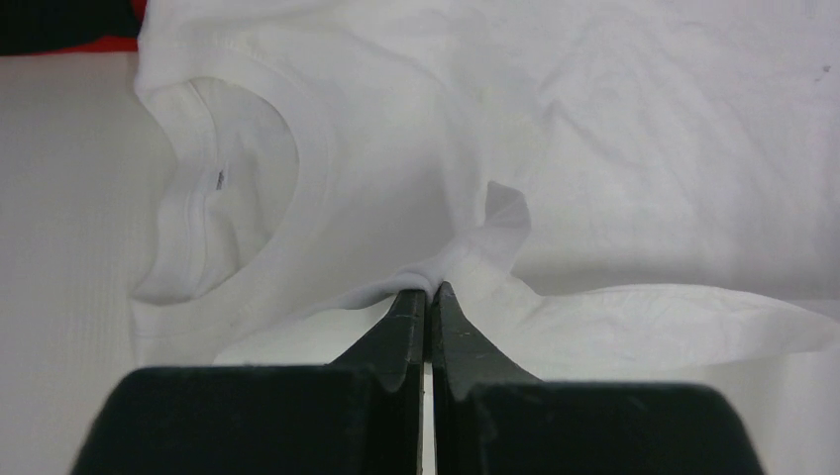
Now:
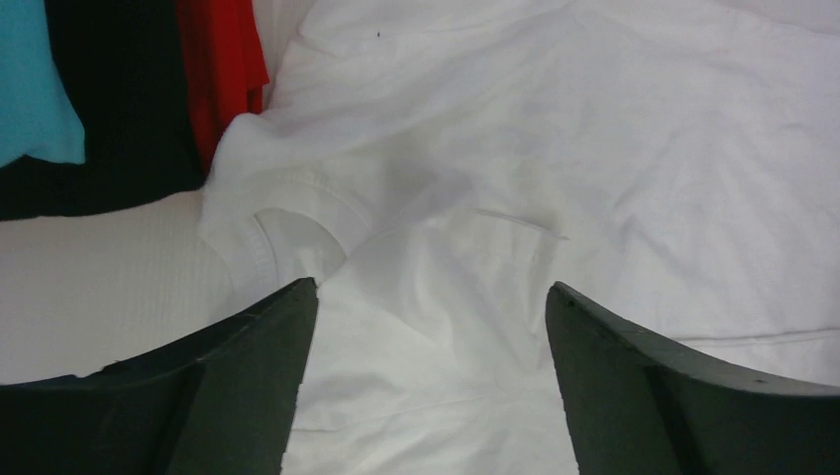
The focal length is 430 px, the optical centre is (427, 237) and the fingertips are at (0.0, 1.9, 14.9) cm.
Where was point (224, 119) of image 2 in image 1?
out of view
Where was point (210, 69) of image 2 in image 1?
out of view
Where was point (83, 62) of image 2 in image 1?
out of view
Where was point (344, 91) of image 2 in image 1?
out of view
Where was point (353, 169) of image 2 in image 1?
[288, 45]
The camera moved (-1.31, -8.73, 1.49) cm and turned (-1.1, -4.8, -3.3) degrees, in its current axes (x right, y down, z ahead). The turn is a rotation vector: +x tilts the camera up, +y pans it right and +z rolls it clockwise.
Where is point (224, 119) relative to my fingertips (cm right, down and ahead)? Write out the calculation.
Match in image 1: out of view, so can't triangulate
Depth by eye ≈ 20.2 cm
Right of the camera = (x - centre x) · depth / focal length = (224 - 427) · 20.2 / 430 = -9.5 cm
Down from the camera = (y - centre y) · depth / focal length = (119 - 237) · 20.2 / 430 = -5.5 cm
From the fingertips = (right, down, depth) - fingertips = (-9.5, -5.5, 20.2) - (0.0, 1.9, 14.9) = (-9.5, -7.4, 5.3) cm
Between the fingers? no
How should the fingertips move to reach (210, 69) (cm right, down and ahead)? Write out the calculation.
Match in image 1: out of view, so can't triangulate
Depth by eye ≈ 19.8 cm
Right of the camera = (x - centre x) · depth / focal length = (210 - 427) · 19.8 / 430 = -10.0 cm
Down from the camera = (y - centre y) · depth / focal length = (69 - 237) · 19.8 / 430 = -7.7 cm
From the fingertips = (right, down, depth) - fingertips = (-10.0, -7.7, 19.8) - (0.0, 1.9, 14.9) = (-10.0, -9.6, 4.9) cm
Between the fingers? no
